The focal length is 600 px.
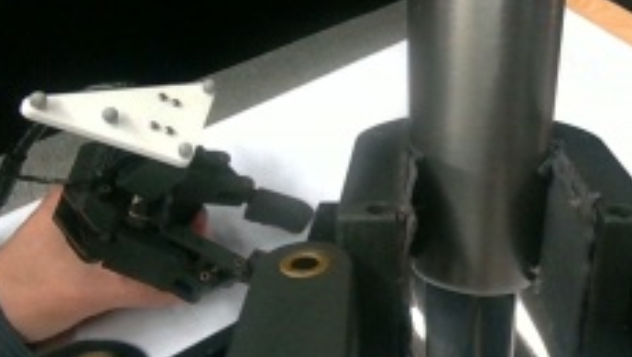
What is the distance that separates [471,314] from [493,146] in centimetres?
3.0

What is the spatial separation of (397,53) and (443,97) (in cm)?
43.7

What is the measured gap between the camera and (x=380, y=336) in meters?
0.081

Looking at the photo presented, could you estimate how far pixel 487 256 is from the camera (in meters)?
0.092

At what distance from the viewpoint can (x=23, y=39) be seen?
121.5cm

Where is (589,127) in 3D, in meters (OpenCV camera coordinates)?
(0.197, -0.036, 0.406)

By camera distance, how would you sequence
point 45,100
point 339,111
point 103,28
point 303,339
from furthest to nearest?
point 103,28
point 339,111
point 45,100
point 303,339

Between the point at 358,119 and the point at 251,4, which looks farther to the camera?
the point at 251,4

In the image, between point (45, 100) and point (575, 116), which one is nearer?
point (45, 100)

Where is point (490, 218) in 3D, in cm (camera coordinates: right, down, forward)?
(2.7, 0.6, 9.0)

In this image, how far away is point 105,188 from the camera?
31.3 centimetres

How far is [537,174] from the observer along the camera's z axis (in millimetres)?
89

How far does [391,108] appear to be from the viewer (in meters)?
0.463

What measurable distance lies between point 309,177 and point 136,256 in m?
0.151

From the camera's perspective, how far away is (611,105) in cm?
41.4

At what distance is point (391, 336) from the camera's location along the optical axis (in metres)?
0.080

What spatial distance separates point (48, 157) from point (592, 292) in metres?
1.483

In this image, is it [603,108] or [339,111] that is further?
[339,111]

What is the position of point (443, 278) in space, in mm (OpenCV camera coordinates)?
(21, 16, 96)

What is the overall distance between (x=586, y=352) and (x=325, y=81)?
442 millimetres

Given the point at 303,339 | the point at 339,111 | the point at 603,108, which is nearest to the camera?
the point at 303,339

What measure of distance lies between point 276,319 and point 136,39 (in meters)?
1.329

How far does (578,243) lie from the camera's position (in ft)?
0.249
